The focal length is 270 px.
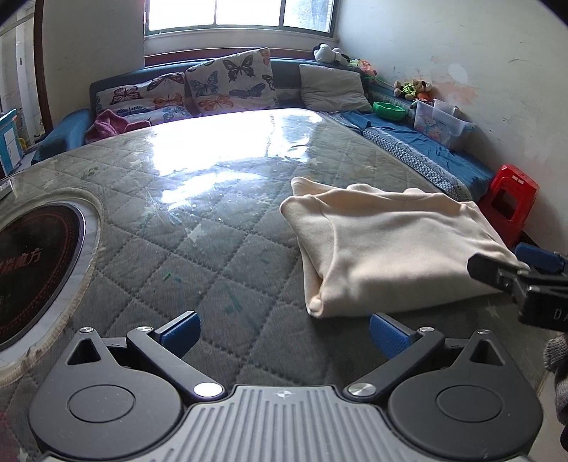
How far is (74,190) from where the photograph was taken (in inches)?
11.43

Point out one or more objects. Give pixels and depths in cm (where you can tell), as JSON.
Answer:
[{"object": "red stool", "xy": [511, 199], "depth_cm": 118.7}, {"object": "cream garment", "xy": [387, 245], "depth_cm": 22.3}, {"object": "quilted table", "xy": [199, 220], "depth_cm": 25.4}, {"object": "round dark cooktop", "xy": [32, 263]}]

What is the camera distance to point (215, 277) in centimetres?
20.7

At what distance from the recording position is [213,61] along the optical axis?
1392 millimetres

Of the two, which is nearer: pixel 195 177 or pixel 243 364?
pixel 243 364

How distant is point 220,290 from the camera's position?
19.8 centimetres

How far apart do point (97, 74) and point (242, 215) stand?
1934 mm

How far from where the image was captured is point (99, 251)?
0.215 metres

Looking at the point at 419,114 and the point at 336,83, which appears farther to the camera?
the point at 336,83

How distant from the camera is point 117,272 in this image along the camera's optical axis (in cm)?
20.0

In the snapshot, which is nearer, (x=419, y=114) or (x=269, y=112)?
(x=269, y=112)

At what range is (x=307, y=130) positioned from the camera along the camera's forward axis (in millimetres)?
481

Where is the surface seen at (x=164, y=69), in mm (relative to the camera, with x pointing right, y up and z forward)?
(-819, 1223, 1342)

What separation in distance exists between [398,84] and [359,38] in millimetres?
839

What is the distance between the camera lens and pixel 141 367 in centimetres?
7.8

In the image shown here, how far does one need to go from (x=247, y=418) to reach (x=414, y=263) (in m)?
0.191

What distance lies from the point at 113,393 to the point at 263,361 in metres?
0.120

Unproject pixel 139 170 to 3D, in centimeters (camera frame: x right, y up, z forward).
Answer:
(-21.1, 11.6, 32.9)
